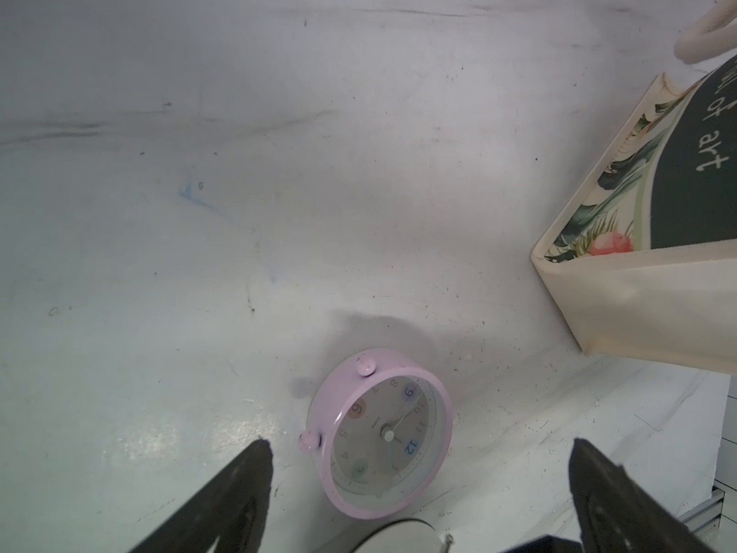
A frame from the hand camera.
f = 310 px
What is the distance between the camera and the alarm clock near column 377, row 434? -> approximately 18.6 cm
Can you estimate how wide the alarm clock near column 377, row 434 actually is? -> approximately 8.8 cm
